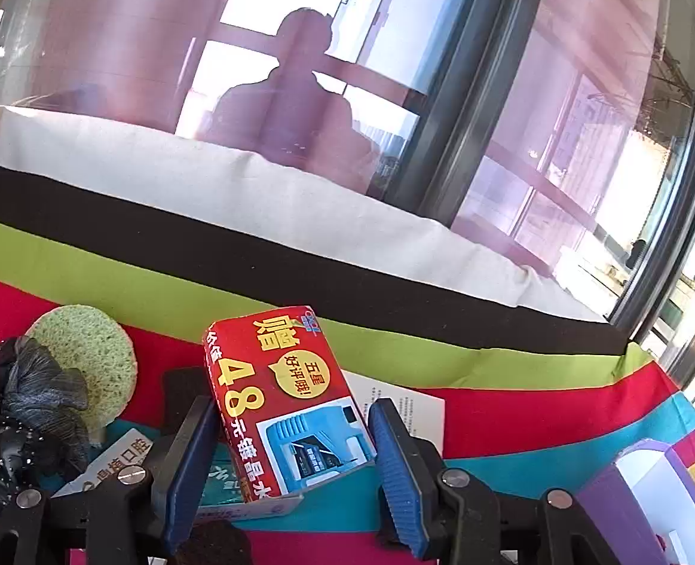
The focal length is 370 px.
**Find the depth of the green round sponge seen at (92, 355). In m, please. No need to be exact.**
~0.17 m

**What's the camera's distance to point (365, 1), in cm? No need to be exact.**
~29 cm

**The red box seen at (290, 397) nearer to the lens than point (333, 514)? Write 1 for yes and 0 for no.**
1

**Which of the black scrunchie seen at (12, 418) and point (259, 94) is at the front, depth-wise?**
The black scrunchie seen at (12, 418)

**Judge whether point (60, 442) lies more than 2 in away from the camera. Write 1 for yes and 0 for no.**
1

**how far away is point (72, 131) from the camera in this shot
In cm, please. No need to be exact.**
~20 cm

